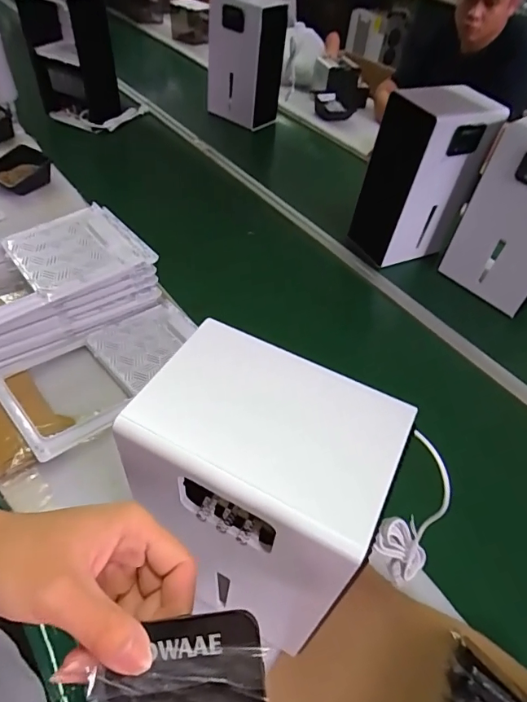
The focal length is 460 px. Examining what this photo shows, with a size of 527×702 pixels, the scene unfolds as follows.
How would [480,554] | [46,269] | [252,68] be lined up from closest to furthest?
1. [480,554]
2. [46,269]
3. [252,68]

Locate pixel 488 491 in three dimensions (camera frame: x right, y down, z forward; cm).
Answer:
(33.1, 20.7, 67.1)

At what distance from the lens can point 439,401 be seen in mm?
1014

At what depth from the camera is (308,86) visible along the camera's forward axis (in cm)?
185.4

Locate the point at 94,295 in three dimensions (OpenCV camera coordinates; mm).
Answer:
(-295, -97, 799)

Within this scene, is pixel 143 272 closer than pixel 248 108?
Yes

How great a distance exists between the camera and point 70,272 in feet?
2.55

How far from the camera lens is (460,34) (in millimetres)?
1487

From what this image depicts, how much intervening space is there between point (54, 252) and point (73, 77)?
0.89 meters

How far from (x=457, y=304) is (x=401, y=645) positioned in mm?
814

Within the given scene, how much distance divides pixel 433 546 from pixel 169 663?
52.4 cm

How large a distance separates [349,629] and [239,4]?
1.62 meters

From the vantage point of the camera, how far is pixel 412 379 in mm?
1053

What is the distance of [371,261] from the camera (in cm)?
109.2

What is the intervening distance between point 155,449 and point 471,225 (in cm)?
93.5

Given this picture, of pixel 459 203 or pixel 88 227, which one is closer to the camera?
pixel 88 227

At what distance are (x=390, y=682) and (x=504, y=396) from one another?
610 millimetres

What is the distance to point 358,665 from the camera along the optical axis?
0.55 metres

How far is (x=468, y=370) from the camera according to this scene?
98.6 centimetres

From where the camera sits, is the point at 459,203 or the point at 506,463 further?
the point at 459,203

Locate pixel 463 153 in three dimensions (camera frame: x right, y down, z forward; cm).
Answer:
(41.7, -41.1, 94.8)

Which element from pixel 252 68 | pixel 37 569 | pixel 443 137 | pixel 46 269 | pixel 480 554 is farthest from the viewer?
pixel 252 68

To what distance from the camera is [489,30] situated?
1.49m
